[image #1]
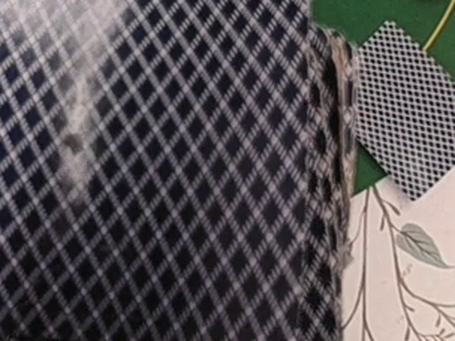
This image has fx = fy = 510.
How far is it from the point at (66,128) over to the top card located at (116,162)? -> 0.008 m
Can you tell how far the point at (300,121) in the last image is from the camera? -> 0.065 m
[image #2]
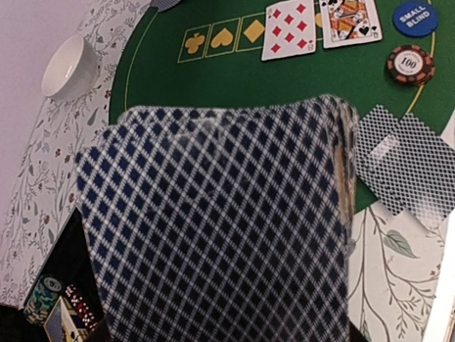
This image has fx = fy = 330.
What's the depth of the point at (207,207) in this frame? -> 0.067 m
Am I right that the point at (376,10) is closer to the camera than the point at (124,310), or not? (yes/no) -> no
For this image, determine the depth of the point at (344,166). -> 0.067 m
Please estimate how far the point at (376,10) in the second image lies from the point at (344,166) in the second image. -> 0.313 m
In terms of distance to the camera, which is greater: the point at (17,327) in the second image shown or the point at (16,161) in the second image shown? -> the point at (16,161) in the second image shown
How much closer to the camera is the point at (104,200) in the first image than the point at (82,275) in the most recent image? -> 0.323 m
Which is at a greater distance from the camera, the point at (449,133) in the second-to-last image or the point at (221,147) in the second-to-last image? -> the point at (449,133) in the second-to-last image
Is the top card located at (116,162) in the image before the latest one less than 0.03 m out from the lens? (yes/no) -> no
